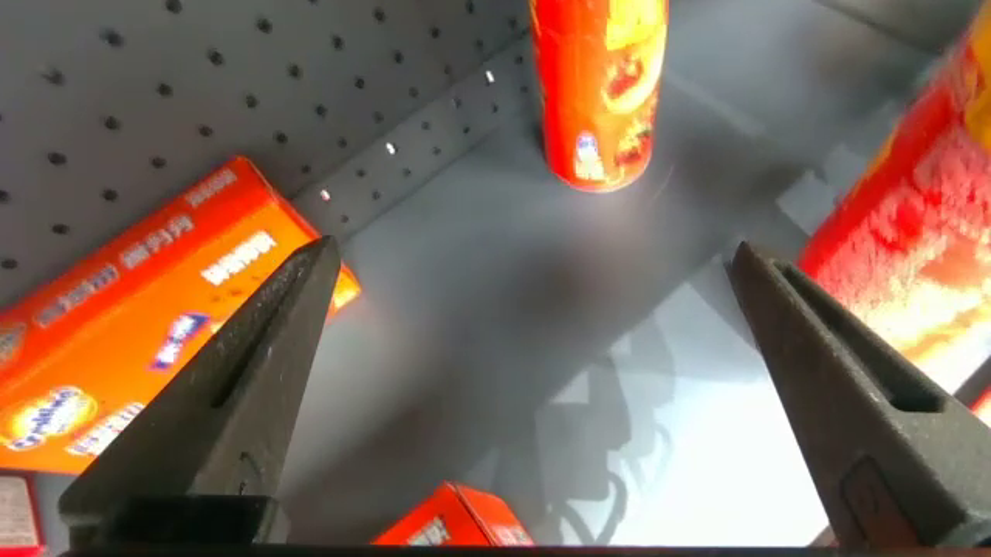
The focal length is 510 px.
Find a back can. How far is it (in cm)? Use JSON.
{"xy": [601, 85], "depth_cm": 23.9}
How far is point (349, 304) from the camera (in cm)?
29.9
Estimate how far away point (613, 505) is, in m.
0.23
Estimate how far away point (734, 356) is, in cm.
25.4
